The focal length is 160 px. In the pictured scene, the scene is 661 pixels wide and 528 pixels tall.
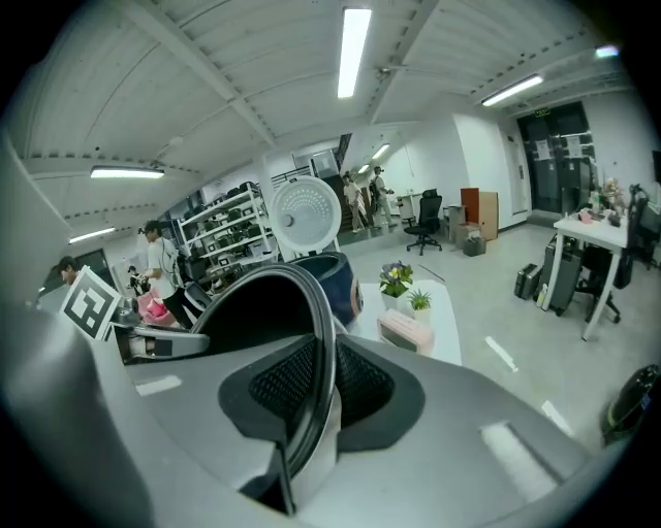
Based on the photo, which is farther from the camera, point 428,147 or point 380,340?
point 428,147

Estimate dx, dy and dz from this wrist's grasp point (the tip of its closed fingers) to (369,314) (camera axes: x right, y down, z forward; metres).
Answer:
(0.145, 0.128, 0.384)

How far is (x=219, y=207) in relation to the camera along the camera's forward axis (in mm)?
2782

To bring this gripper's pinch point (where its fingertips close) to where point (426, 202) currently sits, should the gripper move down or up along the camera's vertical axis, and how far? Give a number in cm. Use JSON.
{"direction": "up", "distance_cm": 112.6}

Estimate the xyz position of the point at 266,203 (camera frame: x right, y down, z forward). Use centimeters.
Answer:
(-126.8, -117.3, 306.7)

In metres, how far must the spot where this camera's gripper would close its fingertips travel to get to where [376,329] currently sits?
0.372

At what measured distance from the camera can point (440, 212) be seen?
8.848 ft

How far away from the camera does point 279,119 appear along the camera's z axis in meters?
2.062

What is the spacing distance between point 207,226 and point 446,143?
5.231 meters

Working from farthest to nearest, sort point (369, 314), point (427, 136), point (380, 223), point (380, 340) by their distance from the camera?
point (380, 223) → point (427, 136) → point (369, 314) → point (380, 340)

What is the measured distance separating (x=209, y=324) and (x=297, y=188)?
48.0 cm

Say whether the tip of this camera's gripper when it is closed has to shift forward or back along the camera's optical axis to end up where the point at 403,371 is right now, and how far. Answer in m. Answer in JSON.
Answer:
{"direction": "back", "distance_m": 0.046}

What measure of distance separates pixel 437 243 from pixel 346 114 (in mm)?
3030

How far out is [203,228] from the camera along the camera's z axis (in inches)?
118.51

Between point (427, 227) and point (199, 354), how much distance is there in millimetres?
3191

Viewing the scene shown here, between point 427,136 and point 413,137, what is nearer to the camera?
point 427,136

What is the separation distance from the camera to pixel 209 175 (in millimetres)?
2838

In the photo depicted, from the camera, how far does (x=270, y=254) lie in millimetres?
2598

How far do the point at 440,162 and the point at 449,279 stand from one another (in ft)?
8.388

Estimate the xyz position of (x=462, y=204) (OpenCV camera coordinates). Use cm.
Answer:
(249.6, -101.4, 227.6)

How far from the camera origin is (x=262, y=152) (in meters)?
2.739

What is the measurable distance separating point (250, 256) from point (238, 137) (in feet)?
7.688

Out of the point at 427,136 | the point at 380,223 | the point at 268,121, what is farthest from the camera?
the point at 380,223

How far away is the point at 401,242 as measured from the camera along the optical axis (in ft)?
11.064

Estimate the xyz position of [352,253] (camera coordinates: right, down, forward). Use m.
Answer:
(0.572, -0.140, 3.490)

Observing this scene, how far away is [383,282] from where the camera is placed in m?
0.465

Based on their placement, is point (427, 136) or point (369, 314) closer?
point (369, 314)
